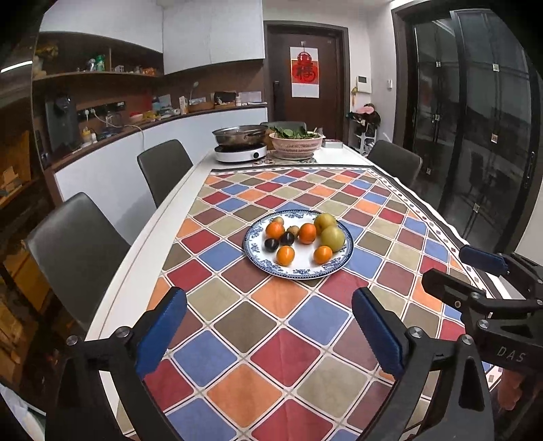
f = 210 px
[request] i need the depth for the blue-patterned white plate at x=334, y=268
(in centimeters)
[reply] ~34.2 centimeters
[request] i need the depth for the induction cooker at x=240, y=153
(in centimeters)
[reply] ~84.6 centimeters
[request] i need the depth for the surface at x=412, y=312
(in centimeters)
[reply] ~26.1 centimeters
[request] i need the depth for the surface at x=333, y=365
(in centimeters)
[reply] ~21.7 centimeters
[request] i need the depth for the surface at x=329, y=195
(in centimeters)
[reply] ~60.3 centimeters
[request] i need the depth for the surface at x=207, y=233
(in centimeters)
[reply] ~46.9 centimeters
